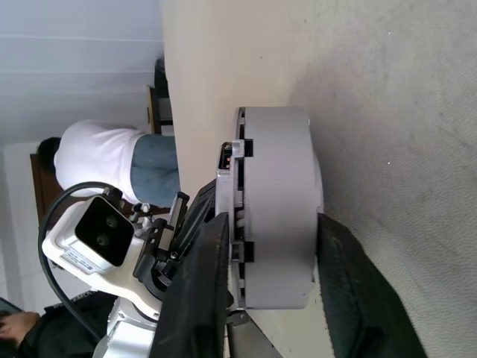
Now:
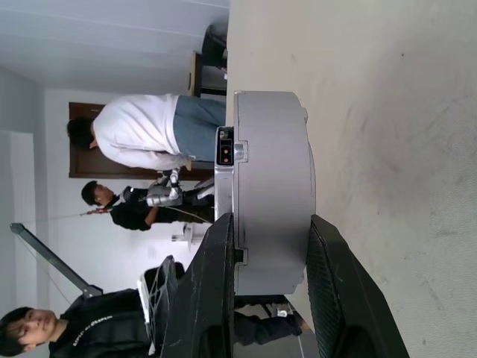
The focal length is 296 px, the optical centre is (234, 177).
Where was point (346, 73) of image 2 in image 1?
[248, 101]
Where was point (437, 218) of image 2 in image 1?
hidden
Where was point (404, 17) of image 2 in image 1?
[273, 51]
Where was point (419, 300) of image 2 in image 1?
hidden
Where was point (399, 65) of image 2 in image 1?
[277, 92]
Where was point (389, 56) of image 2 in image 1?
[270, 84]
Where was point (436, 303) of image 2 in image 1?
hidden
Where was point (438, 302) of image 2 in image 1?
hidden
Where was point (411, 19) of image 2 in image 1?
[277, 52]
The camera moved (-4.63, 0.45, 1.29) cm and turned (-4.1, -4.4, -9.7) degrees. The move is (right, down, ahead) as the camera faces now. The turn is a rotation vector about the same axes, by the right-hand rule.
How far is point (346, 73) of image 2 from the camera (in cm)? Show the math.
Match in image 1: (248, 101)
Lens distortion: small
With the camera's turn undone = (248, 101) rotated by (4.1, 4.4, 9.7) degrees = (286, 83)
Disparity in x = 286 − 346 = -60 px
Pixels from centre = 286 − 234 = 52 px
Depth = (focal length × move right − pixels from centre × move ahead) / disparity = (296 × (-4.63) − 52 × 1.29) / (-60) = (-1370.48 − 67.08) / (-60) = -1437.56 / (-60) = 24.0 cm
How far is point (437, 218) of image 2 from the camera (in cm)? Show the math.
Match in image 1: hidden, so can't triangulate
Depth by eye ≈ 15.1 cm
